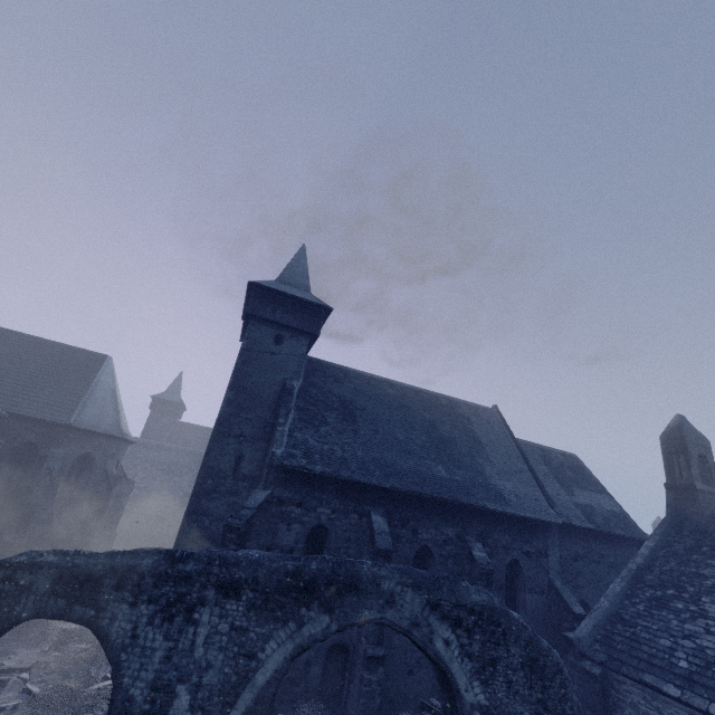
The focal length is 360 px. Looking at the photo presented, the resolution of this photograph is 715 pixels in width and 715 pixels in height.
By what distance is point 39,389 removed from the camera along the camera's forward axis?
19.2 metres

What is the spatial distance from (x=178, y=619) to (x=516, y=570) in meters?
13.6

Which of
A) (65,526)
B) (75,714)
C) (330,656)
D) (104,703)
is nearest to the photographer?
(75,714)

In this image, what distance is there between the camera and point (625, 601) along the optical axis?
45.3ft

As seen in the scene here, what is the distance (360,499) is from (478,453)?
296 inches

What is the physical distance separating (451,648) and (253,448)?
10.0m

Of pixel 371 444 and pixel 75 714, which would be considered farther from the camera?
pixel 371 444

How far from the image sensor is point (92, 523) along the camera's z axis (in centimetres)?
1845

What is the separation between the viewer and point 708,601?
1208cm

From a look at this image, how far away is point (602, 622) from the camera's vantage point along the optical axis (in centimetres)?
1342

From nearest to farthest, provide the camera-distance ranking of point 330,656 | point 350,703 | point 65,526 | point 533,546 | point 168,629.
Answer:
point 168,629 → point 350,703 → point 330,656 → point 533,546 → point 65,526

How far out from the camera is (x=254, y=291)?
17.7 metres

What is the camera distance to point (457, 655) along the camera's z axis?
29.6ft

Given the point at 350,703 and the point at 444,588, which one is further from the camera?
the point at 350,703

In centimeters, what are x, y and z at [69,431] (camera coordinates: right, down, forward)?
(-1486, 384, 1847)

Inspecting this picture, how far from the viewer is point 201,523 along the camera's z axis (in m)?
13.9

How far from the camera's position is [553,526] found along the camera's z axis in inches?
644

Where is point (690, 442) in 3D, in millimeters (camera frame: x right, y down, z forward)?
(15625, 4004, 16750)

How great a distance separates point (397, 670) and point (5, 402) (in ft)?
70.5

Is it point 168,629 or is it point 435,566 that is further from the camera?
point 435,566

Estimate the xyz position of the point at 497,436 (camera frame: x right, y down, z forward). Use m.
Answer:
(7.92, 4.45, 20.19)

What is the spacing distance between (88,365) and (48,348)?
255 centimetres

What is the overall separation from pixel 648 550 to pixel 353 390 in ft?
47.7
